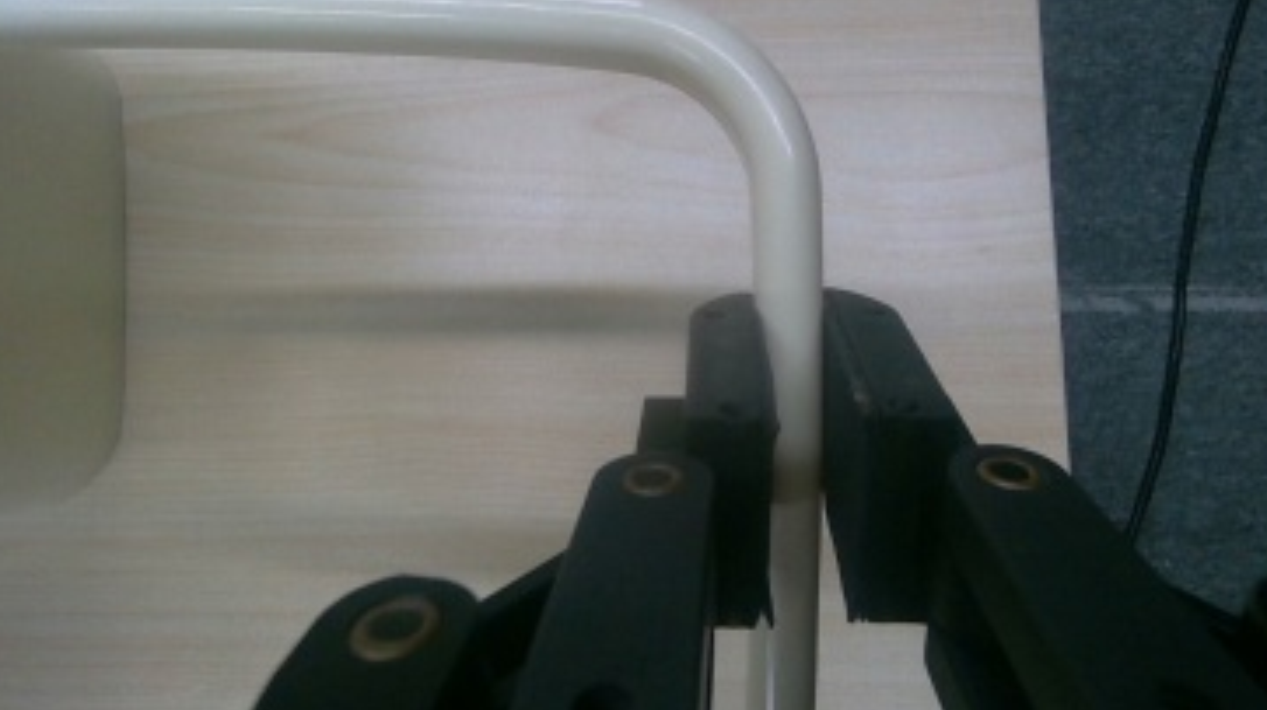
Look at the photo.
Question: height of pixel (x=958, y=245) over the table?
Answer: Approx. 0 cm.

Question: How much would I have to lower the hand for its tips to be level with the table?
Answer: Approx. 10 cm.

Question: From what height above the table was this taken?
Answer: Approx. 21 cm.

